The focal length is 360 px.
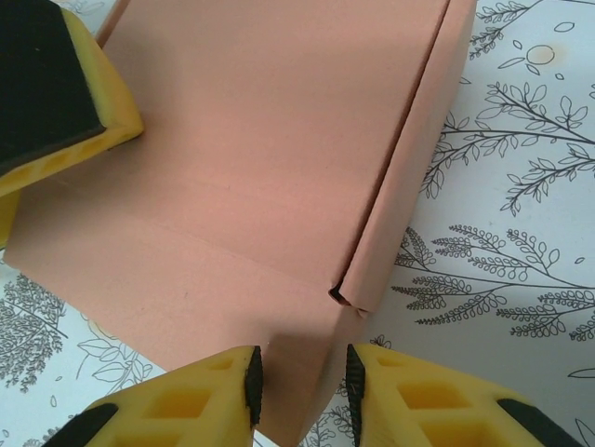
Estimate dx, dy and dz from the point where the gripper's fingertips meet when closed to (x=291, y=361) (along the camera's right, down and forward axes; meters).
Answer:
(-0.003, 0.001, 0.001)

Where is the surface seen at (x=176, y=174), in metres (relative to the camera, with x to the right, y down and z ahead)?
(-0.042, -0.016, 0.123)

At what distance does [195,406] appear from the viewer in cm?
7.1

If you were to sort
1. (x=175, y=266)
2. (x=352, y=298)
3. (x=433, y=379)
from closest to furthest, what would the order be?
(x=433, y=379) < (x=352, y=298) < (x=175, y=266)

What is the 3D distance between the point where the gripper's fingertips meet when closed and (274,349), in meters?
0.009

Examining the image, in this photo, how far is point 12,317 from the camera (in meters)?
0.19

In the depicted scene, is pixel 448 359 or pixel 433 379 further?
pixel 448 359

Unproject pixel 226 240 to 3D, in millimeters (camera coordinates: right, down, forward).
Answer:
(-22, 5, 109)

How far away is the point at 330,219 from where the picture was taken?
0.322ft

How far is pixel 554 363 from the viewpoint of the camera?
0.353 feet

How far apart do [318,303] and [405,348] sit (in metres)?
0.05

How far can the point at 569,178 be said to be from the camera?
0.396 feet

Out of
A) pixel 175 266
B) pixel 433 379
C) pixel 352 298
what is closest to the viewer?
pixel 433 379

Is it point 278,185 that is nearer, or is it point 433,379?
point 433,379

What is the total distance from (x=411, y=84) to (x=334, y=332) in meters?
0.07

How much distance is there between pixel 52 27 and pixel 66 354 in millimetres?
143

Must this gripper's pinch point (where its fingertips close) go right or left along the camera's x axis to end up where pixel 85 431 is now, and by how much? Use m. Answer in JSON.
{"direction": "left", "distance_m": 0.034}

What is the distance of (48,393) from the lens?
0.17 metres

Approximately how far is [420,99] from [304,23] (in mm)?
49

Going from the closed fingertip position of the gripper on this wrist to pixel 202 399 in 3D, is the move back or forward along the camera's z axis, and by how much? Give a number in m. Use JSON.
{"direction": "back", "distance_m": 0.023}

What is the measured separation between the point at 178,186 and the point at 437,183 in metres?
0.09

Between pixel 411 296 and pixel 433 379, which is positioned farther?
pixel 411 296

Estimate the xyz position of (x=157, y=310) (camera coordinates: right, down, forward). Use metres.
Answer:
(-0.045, 0.028, 0.115)

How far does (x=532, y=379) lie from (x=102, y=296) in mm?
142

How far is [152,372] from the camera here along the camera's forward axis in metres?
0.15

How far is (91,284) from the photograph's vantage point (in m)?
0.13

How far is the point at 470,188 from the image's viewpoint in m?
0.13
